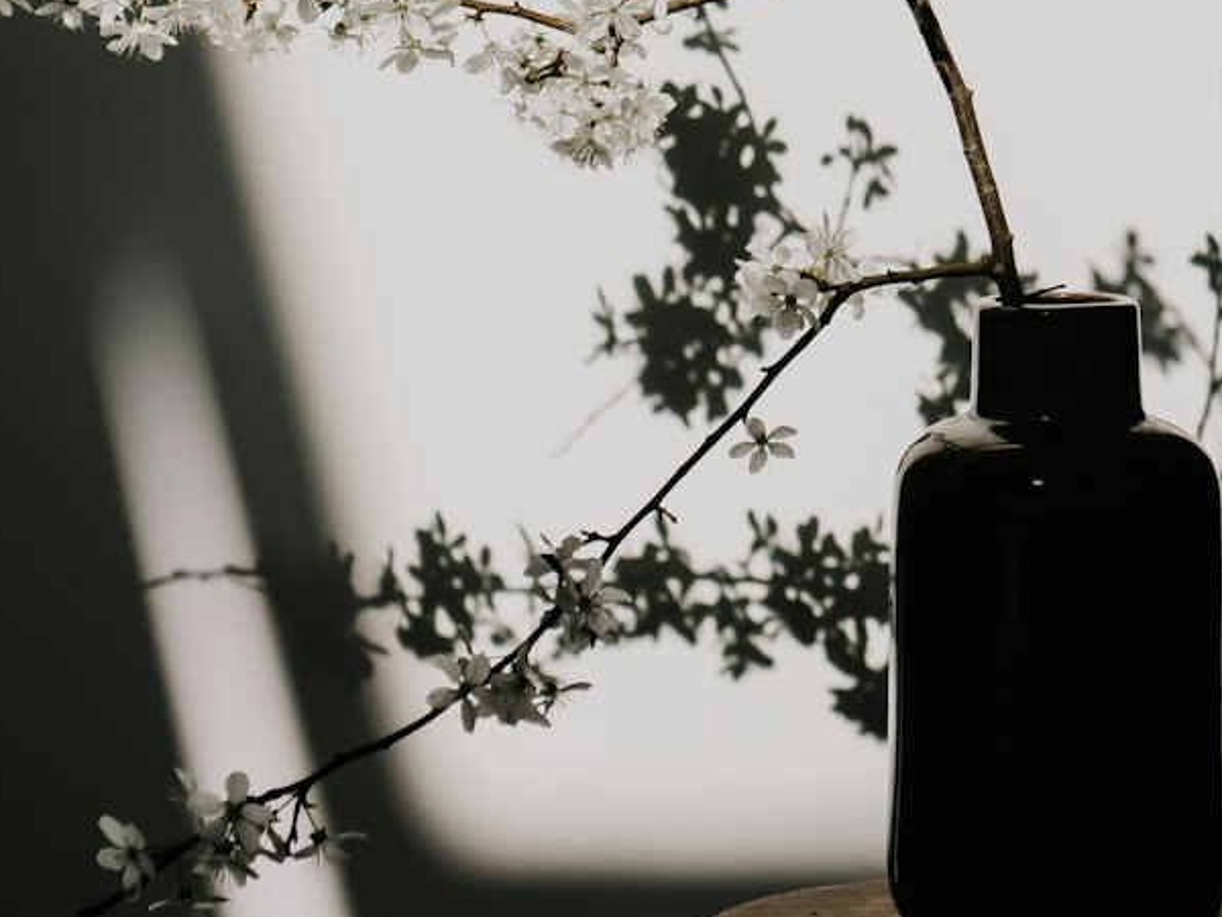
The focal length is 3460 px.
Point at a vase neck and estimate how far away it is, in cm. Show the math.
Position in the image: (1060, 359)
Edge pixels: (972, 361), (1141, 355)
Size in pixels = √((1141 − 972)² + (361 − 355)²) = 169 px
Real size ≈ 7.2 cm
Distance from the camera = focal length × real size ÷ size in pixels = 3460 × 7.2 ÷ 169 = 147.4 cm
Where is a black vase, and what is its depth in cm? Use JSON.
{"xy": [1058, 657], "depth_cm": 142.8}
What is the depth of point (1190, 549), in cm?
144.4
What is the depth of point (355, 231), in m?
1.759
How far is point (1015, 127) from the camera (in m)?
1.698
